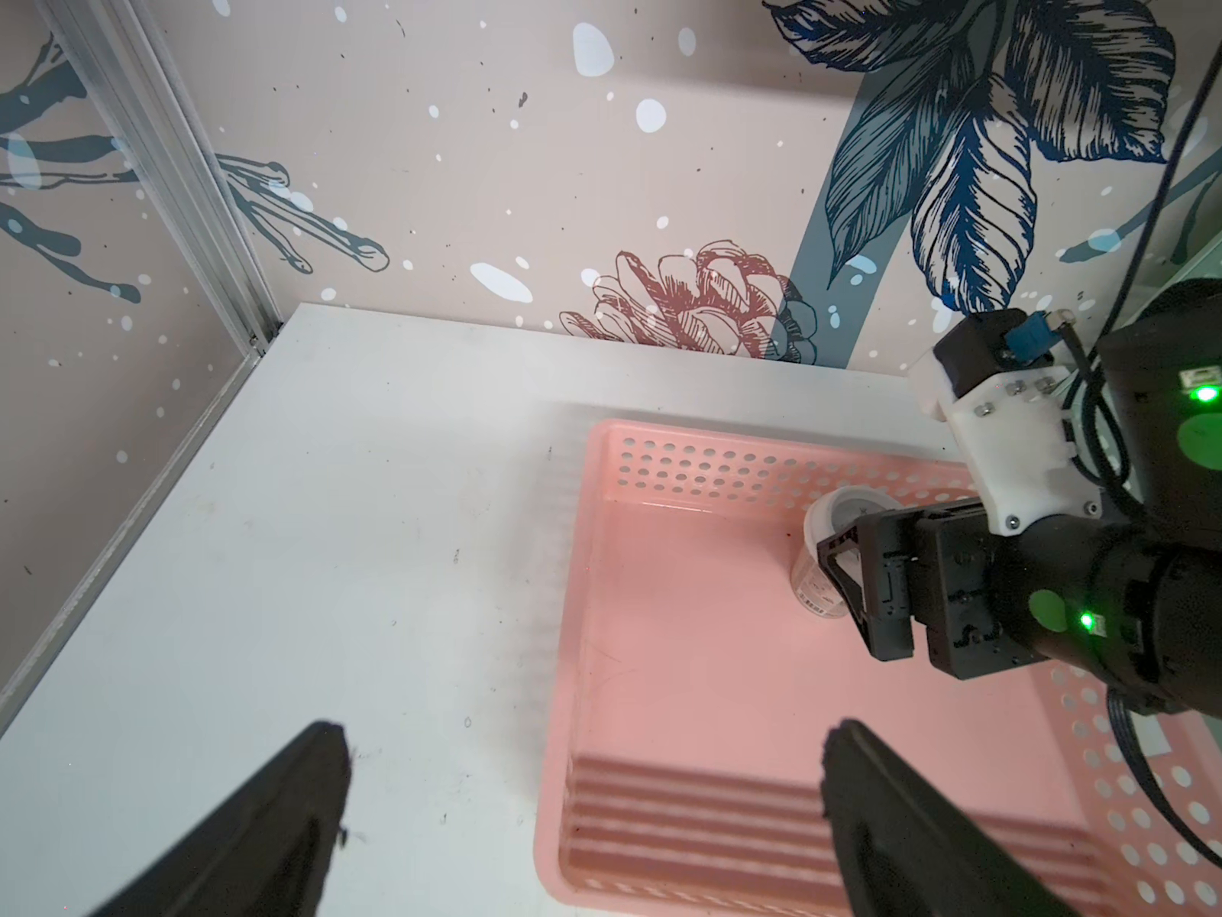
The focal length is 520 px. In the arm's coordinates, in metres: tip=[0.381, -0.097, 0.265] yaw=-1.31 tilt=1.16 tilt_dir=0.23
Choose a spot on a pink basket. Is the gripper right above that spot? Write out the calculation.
Pink basket: at (695, 471)
Where the gripper would land: (561, 832)
Offset right in the picture ≈ 0.095 m
Offset up in the picture ≈ 0.214 m
Picture right, in the arm's axes = (cos(yaw), sin(yaw)) = (cos(-1.31), sin(-1.31)) = (0.258, -0.966)
Picture up, in the arm's axes = (-sin(yaw), cos(yaw)) = (0.966, 0.258)
Move = offset right × picture right + offset up × picture up = 0.095 × (0.258, -0.966) + 0.214 × (0.966, 0.258) = (0.231, -0.037) m
Goal = tip + move = (0.381, -0.097) + (0.231, -0.037) = (0.612, -0.134) m
Length of the move = √(0.231² + (-0.037)²) = 0.234 m
Lined up (within 0.02 m)? 0.234 ≥ 0.02, so no
